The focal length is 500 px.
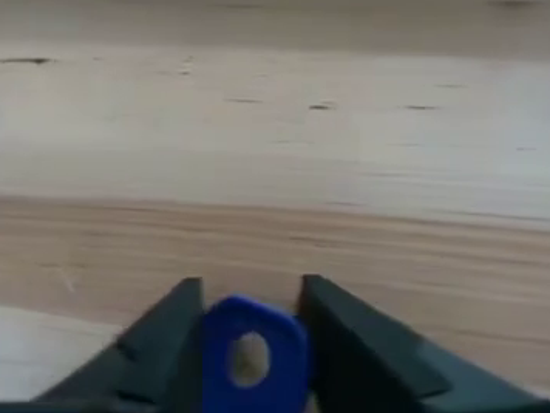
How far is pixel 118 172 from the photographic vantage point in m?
0.117

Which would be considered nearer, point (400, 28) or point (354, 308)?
point (354, 308)

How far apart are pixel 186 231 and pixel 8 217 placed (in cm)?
4.5

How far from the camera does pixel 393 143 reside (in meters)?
0.117

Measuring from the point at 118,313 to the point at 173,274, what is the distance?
15mm

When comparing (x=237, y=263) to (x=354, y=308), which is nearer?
(x=354, y=308)

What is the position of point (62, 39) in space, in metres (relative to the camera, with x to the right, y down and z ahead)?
(-0.056, -0.044, 0.126)

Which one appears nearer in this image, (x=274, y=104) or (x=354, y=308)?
(x=354, y=308)

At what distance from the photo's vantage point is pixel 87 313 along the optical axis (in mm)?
110

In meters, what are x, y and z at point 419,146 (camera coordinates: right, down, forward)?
(0.032, -0.013, 0.117)

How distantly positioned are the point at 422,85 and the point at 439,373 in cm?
7.2

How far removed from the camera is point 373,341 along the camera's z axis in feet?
0.254

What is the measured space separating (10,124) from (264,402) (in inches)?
3.60

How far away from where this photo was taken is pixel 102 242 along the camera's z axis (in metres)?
0.114

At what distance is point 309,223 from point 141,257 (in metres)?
0.039

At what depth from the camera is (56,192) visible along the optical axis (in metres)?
0.117

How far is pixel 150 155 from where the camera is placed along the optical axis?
0.387 feet

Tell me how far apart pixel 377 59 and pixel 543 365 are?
0.074m

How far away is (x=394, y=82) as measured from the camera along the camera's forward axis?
12.0 centimetres

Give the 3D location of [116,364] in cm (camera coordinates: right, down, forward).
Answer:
(-2.1, 2.1, 6.4)

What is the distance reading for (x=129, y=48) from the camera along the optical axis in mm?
124
